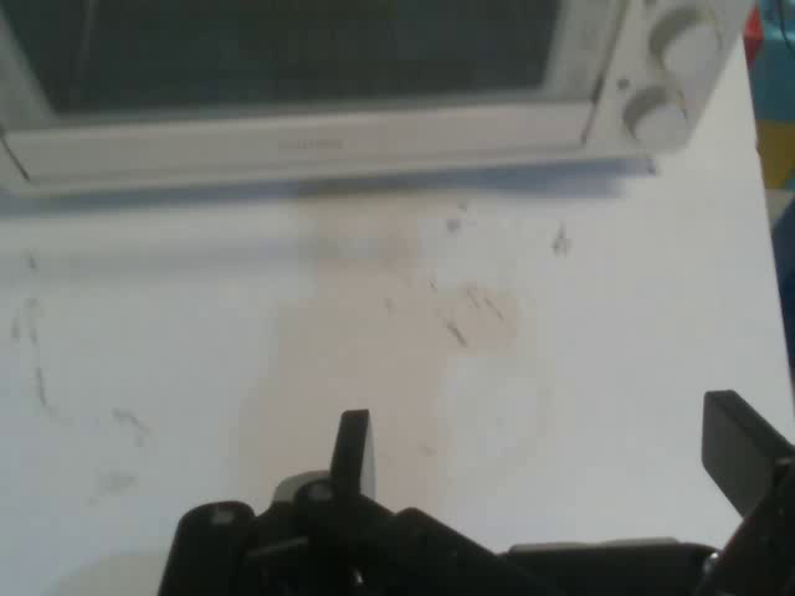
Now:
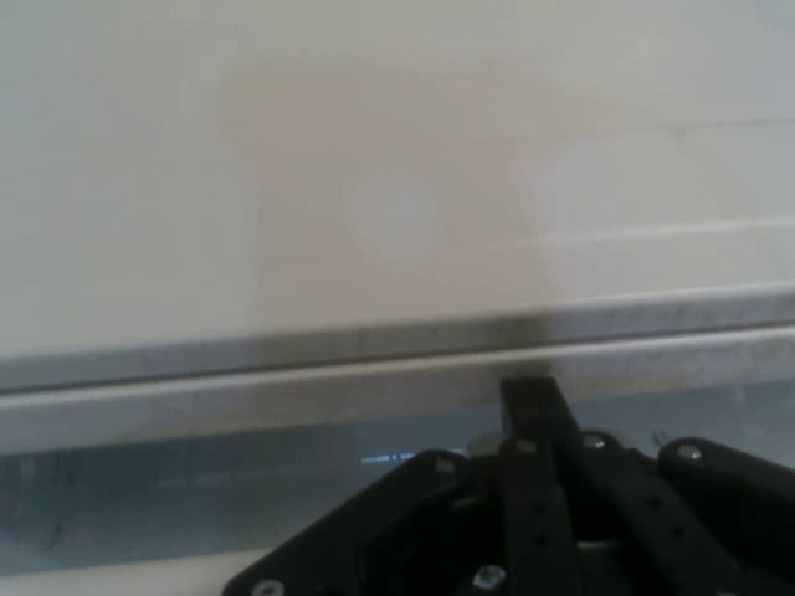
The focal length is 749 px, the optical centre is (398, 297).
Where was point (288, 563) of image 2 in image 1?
on the gripper
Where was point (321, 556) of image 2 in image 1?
on the gripper
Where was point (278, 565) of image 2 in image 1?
on the gripper
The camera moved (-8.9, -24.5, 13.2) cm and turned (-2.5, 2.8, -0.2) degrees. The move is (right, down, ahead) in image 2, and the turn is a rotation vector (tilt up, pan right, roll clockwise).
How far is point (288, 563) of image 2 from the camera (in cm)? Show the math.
Match in image 1: it moves with the camera, so can't triangulate
Estimated depth ≈ 10.6 cm
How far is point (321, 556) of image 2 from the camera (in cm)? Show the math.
Match in image 1: it moves with the camera, so can't triangulate
Estimated depth ≈ 10.7 cm
